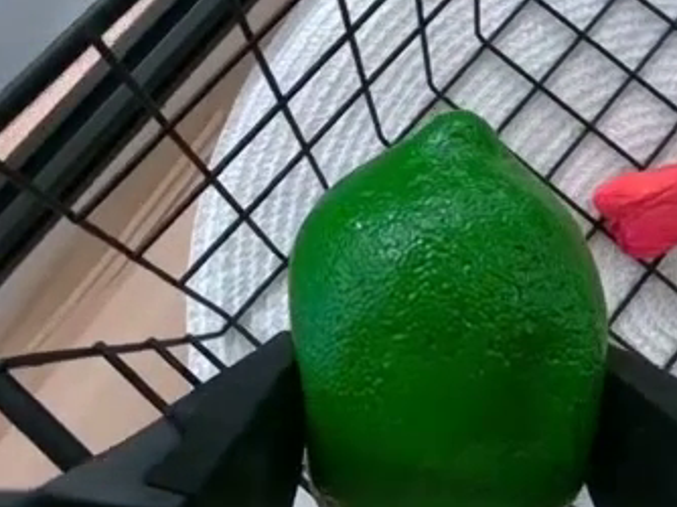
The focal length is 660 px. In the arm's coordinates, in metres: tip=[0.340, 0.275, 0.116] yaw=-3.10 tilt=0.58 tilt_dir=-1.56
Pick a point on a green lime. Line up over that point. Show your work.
Green lime: at (444, 337)
Going straight down, the gripper lands at: (450, 365)
Gap right in the picture: about -0.004 m
Gap up in the picture: about 0.002 m
Picture right, in the arm's axes = (cos(yaw), sin(yaw)) = (cos(-3.10), sin(-3.10)) = (-0.999, -0.042)
Picture up, in the arm's axes = (-sin(yaw), cos(yaw)) = (0.042, -0.999)
Move = gap right * picture right + gap up * picture up = -0.004 * (-0.999, -0.042) + 0.002 * (0.042, -0.999) = (0.004, -0.002) m
New position = tip + move = (0.340, 0.275) + (0.004, -0.002) = (0.344, 0.273) m
Distance to move = sqrt(0.004^2 + (-0.002)^2) = 0.004 m
Already lined up (within 0.02 m)? 0.004 < 0.02, so yes
